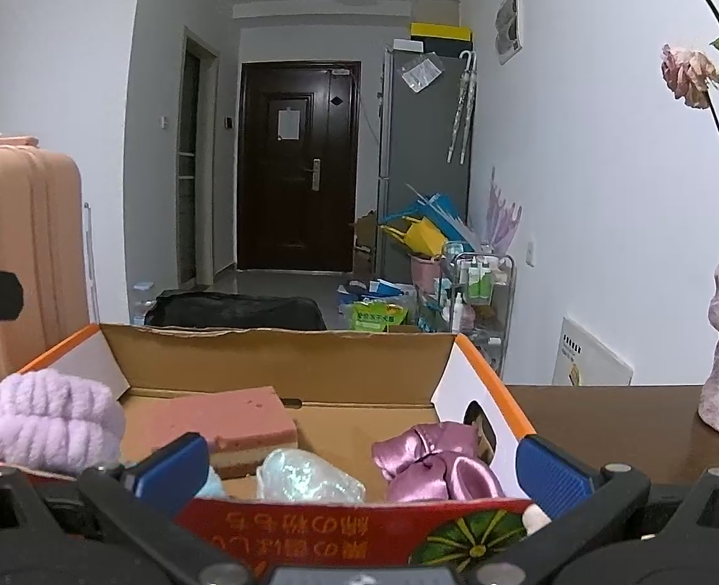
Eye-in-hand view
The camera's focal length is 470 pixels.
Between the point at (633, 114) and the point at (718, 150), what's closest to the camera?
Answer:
the point at (718, 150)
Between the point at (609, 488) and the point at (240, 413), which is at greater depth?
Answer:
the point at (240, 413)
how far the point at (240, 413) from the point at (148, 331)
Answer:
134 mm
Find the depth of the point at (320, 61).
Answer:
4260 mm
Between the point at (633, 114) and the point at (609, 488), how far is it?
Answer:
1161 mm
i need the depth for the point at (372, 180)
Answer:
4580 mm
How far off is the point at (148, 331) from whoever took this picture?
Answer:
389 mm
